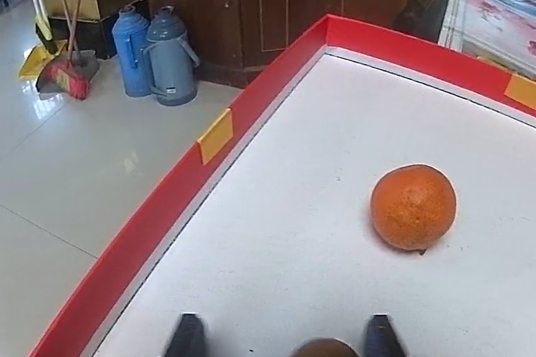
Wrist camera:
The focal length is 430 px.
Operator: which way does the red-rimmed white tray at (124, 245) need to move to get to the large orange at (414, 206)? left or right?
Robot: right
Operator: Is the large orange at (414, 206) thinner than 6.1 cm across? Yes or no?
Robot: yes
